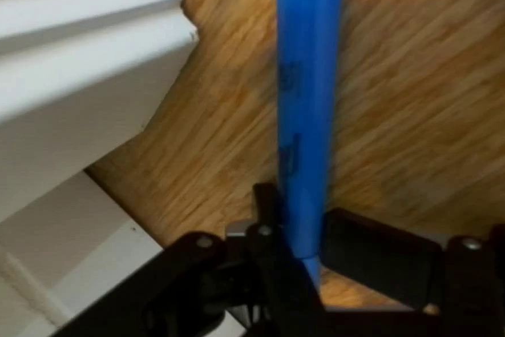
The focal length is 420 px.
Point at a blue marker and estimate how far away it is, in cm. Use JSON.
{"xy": [306, 101], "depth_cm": 13.0}
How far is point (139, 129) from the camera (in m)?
0.178
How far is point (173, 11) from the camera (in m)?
0.143
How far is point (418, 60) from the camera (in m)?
0.123
